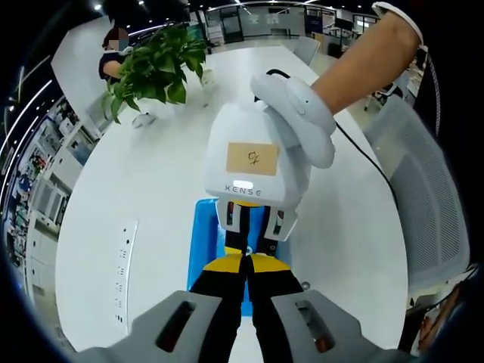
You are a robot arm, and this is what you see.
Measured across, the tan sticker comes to fifteen millimetres.
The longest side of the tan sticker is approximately twenty-five millimetres.
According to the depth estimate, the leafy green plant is three hundred seven millimetres from the camera.
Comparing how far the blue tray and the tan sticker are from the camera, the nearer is the tan sticker.
